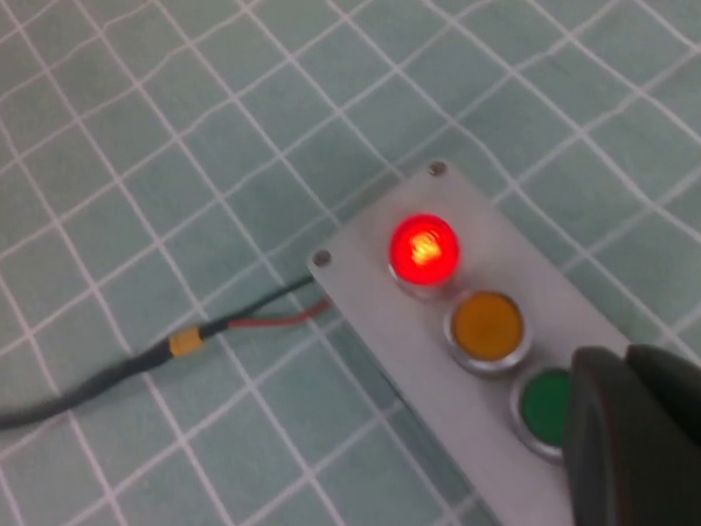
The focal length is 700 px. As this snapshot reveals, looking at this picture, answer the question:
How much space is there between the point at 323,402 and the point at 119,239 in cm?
15.1

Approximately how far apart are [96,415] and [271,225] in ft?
0.424

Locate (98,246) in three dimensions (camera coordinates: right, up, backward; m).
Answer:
(-0.138, 0.009, -0.390)

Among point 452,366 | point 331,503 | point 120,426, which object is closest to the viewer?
point 452,366

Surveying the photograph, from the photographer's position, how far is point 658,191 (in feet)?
1.131

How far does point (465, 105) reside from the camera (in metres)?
0.386

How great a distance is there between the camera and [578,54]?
386 millimetres

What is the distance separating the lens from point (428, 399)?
0.845 feet

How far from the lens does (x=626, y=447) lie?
63mm

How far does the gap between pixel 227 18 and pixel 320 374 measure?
0.242 metres

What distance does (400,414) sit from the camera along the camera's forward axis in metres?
0.320

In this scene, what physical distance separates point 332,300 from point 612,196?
0.519ft

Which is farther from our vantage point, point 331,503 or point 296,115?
point 296,115

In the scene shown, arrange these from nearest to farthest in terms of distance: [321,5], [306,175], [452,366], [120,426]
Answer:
1. [452,366]
2. [120,426]
3. [306,175]
4. [321,5]

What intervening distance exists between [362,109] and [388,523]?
219 mm

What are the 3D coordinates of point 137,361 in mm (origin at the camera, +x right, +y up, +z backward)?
(-107, -50, -355)

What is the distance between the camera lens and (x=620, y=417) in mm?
76

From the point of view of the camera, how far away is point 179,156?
406mm

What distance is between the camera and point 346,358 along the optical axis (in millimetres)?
336

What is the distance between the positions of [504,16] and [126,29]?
23.6cm

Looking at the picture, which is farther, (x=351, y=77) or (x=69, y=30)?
(x=69, y=30)

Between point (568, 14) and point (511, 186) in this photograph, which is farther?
point (568, 14)

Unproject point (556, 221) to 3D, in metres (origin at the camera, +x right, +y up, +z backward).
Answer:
(0.101, 0.020, -0.347)
